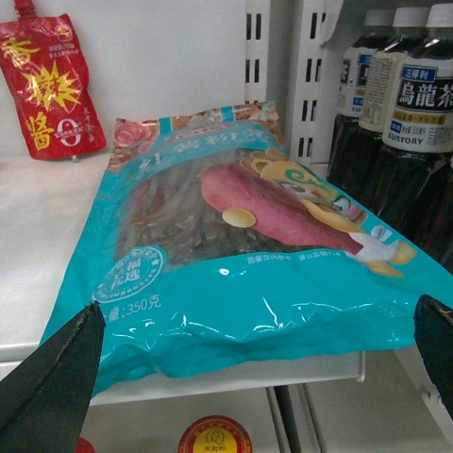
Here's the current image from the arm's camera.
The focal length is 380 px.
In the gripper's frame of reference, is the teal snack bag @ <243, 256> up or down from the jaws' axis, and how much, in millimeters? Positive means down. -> 39
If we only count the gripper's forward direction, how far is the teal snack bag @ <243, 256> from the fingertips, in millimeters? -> 90
